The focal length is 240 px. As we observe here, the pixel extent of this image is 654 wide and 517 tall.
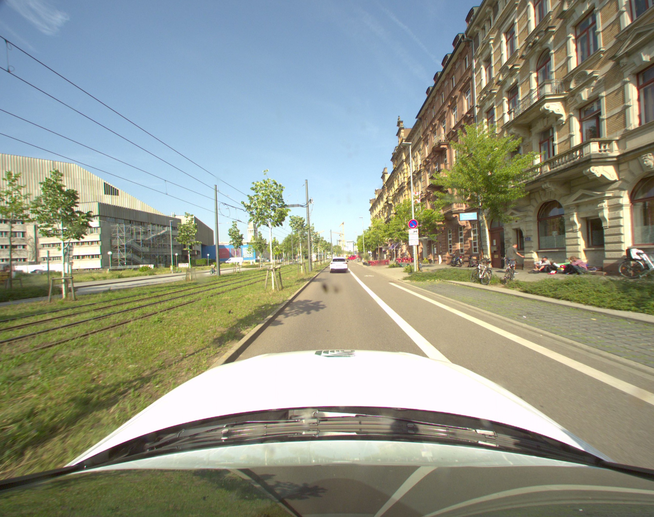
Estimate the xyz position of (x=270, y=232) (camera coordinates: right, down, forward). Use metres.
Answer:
(-2.84, -1.12, 11.35)

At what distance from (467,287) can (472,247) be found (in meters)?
12.7

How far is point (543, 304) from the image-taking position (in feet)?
22.1

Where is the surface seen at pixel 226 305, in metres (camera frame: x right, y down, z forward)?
(-3.73, 1.68, 8.70)

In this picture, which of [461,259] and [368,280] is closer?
[368,280]

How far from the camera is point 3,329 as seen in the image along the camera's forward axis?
6370mm

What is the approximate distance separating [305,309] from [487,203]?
9808 millimetres

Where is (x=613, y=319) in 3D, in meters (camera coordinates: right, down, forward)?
(5.80, 1.27, 5.03)

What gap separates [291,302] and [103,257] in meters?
68.3

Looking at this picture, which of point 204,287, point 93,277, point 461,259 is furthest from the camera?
point 93,277

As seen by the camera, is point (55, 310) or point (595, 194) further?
point (595, 194)

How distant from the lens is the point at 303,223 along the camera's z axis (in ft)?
69.3

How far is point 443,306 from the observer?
7349mm

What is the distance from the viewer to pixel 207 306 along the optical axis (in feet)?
27.6

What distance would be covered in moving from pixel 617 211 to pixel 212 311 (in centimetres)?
1602

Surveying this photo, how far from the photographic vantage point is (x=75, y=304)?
10.0m

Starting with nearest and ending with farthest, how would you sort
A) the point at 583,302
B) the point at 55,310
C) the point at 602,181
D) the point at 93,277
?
the point at 583,302 → the point at 55,310 → the point at 602,181 → the point at 93,277

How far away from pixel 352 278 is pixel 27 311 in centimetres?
1547

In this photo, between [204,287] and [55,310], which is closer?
[55,310]

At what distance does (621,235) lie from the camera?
10004mm

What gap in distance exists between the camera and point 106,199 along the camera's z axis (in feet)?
255

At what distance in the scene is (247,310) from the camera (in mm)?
6834

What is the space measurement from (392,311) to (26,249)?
87.8 metres
